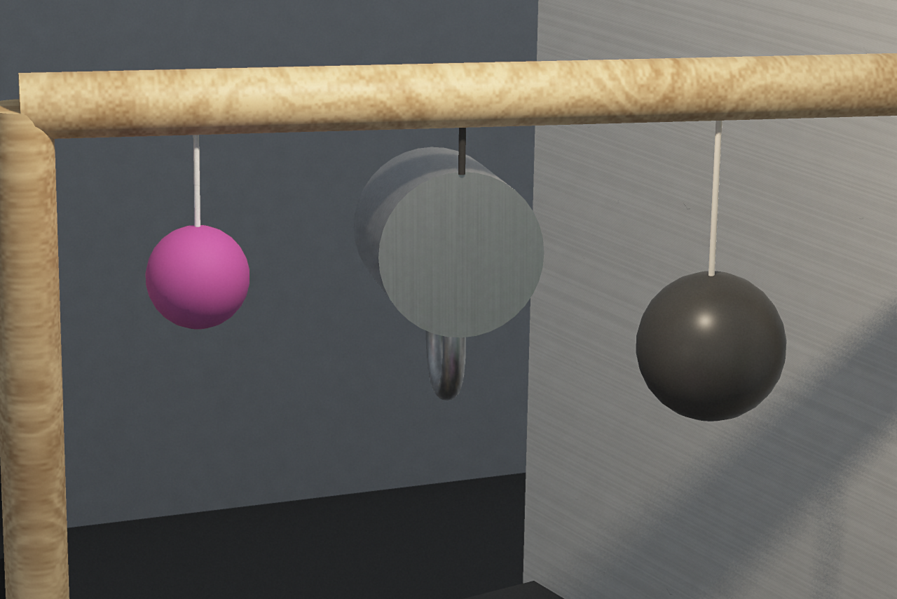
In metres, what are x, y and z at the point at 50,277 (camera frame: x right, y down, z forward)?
(-0.161, -0.009, 1.009)

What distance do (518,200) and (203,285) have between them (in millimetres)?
138

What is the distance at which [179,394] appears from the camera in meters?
3.835

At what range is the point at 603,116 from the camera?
40.61 inches

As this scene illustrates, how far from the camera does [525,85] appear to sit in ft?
3.345

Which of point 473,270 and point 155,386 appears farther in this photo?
point 155,386

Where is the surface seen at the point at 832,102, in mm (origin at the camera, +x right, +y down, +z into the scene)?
(161, -83, 1045)

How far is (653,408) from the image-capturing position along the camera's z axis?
1465 mm

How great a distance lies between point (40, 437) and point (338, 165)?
2.807m

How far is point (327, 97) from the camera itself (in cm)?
100.5

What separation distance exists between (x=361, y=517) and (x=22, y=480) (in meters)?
2.876

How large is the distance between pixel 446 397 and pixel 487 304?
0.183ft

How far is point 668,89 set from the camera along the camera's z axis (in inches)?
40.57

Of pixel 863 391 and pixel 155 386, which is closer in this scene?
pixel 863 391

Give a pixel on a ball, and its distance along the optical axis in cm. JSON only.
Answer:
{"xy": [710, 346], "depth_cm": 105.0}

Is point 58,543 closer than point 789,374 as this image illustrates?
Yes

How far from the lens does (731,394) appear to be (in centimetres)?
105.8

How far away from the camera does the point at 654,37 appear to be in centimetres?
141.1
